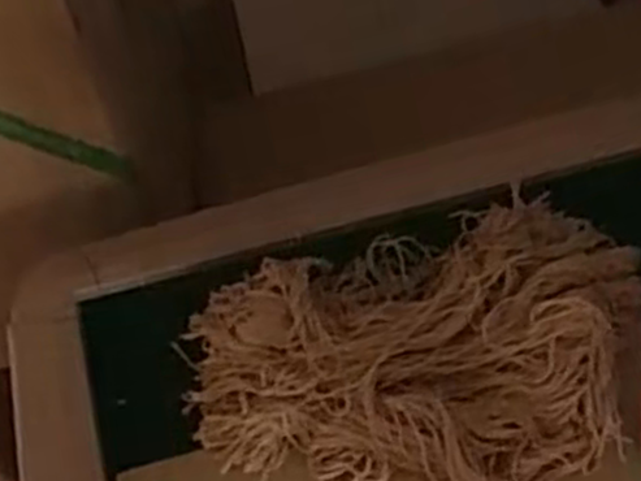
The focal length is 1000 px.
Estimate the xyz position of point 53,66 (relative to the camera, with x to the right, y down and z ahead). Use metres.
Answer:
(-0.178, -0.117, 0.721)

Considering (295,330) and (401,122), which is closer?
(295,330)

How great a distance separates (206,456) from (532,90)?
2.222 feet

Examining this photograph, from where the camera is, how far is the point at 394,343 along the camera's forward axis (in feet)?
2.132

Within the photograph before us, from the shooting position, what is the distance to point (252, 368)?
2.190 feet

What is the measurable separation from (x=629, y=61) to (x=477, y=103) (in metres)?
0.188

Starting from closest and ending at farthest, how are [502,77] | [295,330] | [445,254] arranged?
[295,330] → [445,254] → [502,77]

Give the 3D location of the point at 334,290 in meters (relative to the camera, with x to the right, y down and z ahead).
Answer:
(0.012, 0.036, 0.706)

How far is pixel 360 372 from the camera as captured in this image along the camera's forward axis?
64.2 centimetres

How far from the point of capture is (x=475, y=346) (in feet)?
2.126

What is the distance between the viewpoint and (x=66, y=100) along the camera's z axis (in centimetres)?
74.2

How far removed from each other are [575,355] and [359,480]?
0.531 ft

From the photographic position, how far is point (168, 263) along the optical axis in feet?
2.476

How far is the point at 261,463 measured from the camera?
65.4 centimetres

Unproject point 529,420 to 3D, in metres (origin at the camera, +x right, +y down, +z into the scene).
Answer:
(0.135, 0.116, 0.623)

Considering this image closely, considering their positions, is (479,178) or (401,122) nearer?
(479,178)

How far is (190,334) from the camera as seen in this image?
72.0 cm

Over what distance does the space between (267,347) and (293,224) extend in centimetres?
13.0

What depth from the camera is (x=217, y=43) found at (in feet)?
3.875

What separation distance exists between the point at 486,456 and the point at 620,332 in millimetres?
129

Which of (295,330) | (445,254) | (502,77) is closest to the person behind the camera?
(295,330)

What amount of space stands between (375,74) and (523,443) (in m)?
0.664

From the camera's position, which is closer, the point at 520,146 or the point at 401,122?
the point at 520,146
